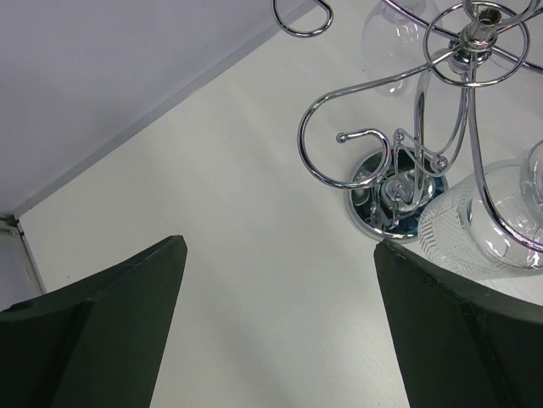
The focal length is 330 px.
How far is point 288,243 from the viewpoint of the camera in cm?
50.6

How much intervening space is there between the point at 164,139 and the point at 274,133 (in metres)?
0.202

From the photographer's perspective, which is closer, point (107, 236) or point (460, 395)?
point (460, 395)

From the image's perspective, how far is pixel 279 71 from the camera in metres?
0.584

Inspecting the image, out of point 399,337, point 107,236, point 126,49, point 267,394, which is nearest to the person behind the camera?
point 399,337

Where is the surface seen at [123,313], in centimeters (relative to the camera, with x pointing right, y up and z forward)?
(-4.3, -3.1, 9.3)

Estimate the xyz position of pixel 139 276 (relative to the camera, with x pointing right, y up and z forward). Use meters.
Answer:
(-0.043, -0.023, 0.103)

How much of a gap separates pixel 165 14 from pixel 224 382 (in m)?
0.550

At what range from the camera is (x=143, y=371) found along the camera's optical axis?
0.107 metres

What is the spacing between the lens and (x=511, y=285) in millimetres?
436

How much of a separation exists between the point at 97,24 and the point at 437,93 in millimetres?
511

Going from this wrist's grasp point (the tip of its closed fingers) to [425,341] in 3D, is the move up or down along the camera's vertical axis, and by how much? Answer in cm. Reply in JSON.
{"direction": "down", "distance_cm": 2.1}

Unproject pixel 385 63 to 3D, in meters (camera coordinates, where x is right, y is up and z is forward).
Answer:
(0.183, 0.235, 0.549)

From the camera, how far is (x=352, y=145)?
52.4cm

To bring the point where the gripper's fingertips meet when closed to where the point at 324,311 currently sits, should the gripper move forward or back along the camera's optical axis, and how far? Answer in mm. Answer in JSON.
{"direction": "forward", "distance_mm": 323}

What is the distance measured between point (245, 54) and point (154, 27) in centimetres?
16.7

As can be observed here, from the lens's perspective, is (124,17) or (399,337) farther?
(124,17)

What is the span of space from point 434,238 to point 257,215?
334 mm

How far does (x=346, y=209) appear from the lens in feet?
1.648

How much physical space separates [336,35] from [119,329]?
61.0 cm

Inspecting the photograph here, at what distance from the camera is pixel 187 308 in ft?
1.674

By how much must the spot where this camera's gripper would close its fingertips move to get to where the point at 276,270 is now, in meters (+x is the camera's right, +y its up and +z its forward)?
(0.000, -0.080, 0.350)

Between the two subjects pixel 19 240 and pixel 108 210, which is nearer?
pixel 108 210

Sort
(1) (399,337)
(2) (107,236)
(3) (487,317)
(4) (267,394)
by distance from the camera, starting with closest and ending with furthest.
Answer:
(3) (487,317) → (1) (399,337) → (4) (267,394) → (2) (107,236)

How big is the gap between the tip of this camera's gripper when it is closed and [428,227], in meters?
0.132

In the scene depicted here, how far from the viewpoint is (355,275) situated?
1.562ft

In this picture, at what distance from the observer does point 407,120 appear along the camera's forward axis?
518mm
